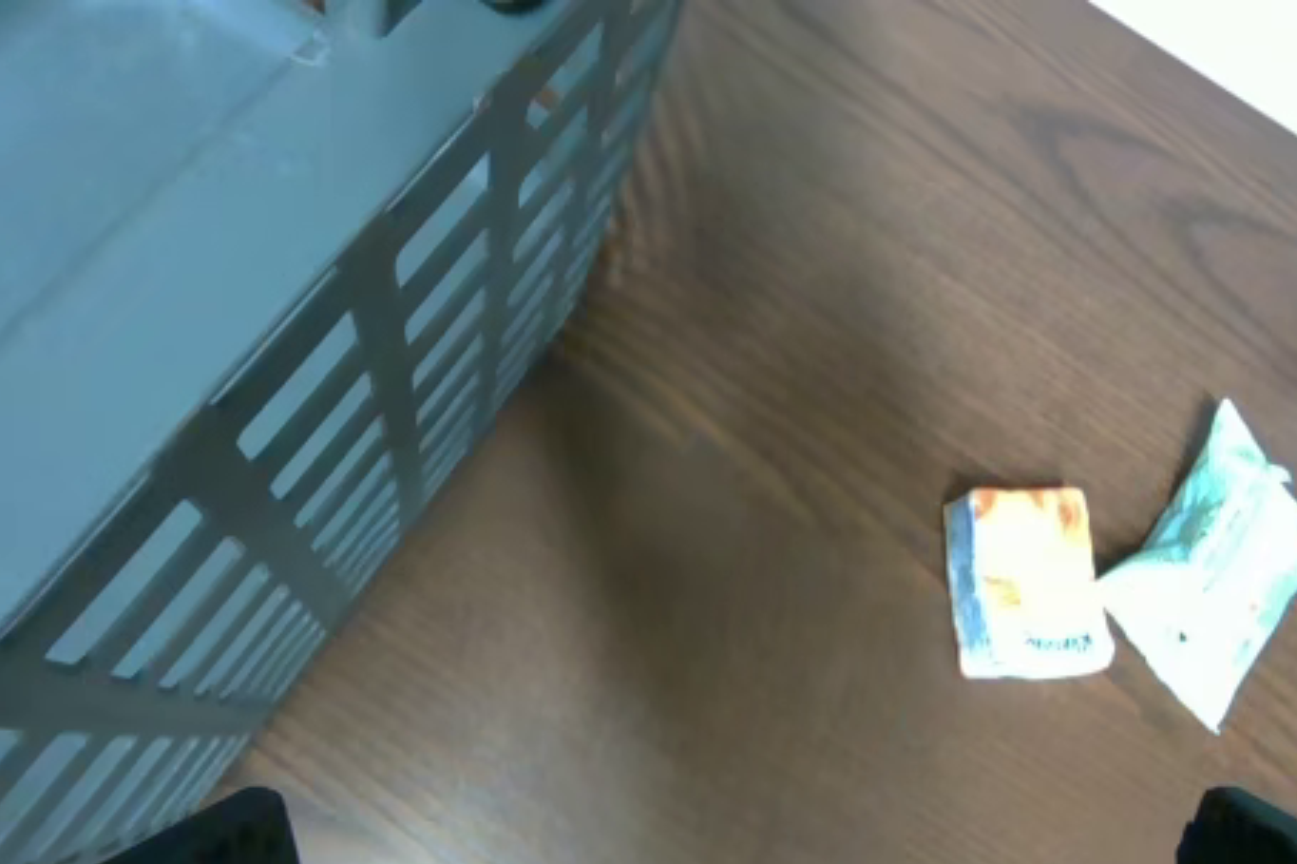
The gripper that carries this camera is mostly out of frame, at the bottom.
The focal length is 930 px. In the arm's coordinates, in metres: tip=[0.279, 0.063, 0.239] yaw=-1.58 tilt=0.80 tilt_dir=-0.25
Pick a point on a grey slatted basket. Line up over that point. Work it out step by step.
Grey slatted basket: at (289, 457)
Where the gripper would land: (558, 824)
Offset right in the image ~ -0.063 m
Offset up in the image ~ 0.061 m
Image right, in the arm's axes = (cos(yaw), sin(yaw)) = (cos(-1.58), sin(-1.58)) = (-0.009, -1.000)
Image up, in the arm's axes = (-sin(yaw), cos(yaw)) = (1.000, -0.009)
Move = offset right * image right + offset up * image up = -0.063 * (-0.009, -1.000) + 0.061 * (1.000, -0.009) = (0.062, 0.062) m
Target = tip + move = (0.279, 0.063) + (0.062, 0.062) = (0.341, 0.125) m
Distance to move = sqrt(0.062**2 + 0.062**2) = 0.088 m
Lined up already (within 0.02 m)? 0.088 >= 0.02, so no
